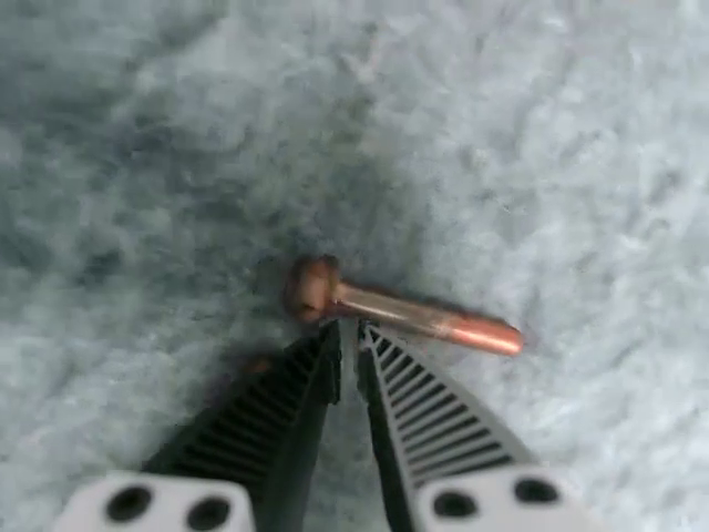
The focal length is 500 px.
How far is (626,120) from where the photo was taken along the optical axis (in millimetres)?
166

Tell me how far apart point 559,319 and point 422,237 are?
58 mm

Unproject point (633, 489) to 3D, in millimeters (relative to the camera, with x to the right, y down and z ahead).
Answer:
(104, 83, 187)

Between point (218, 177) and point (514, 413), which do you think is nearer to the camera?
point (218, 177)

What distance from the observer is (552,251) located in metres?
0.165

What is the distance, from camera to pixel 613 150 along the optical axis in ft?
0.546

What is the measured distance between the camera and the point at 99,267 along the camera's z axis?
0.129 meters

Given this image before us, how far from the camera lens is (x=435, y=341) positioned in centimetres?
15.7

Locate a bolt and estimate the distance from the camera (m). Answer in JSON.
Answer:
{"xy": [404, 318], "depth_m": 0.144}

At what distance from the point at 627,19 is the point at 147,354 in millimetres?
179

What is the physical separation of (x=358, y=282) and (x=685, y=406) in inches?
5.45

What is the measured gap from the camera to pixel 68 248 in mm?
126

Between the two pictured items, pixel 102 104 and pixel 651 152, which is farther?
pixel 651 152

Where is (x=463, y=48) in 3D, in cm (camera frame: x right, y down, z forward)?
(3.2, -6.5, 14.8)

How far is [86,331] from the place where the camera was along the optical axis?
130 millimetres

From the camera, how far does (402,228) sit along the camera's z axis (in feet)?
0.491

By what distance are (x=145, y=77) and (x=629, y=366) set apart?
180 mm

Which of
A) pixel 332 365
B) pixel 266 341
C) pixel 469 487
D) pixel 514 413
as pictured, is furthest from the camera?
pixel 514 413
